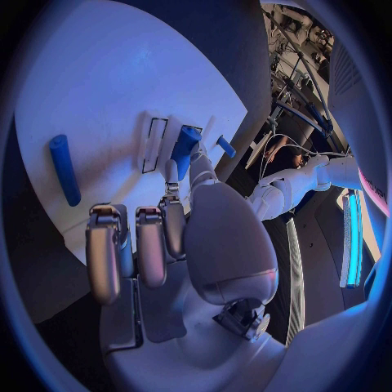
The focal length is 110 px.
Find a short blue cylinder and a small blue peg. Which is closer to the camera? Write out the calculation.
Short blue cylinder: at (184, 146), depth: about 11.8 cm
Small blue peg: at (226, 147), depth: about 21.0 cm
Depths: 11.8 < 21.0
Closer to the camera: short blue cylinder
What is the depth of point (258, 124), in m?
0.436
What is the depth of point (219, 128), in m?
0.202
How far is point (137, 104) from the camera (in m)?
0.075
